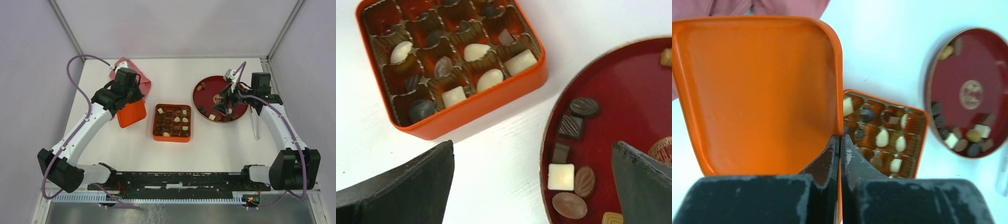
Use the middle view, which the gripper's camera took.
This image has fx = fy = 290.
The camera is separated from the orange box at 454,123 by thirty-three centimetres.
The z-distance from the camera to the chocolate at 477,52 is thirty-five centimetres.
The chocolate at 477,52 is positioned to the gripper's left.
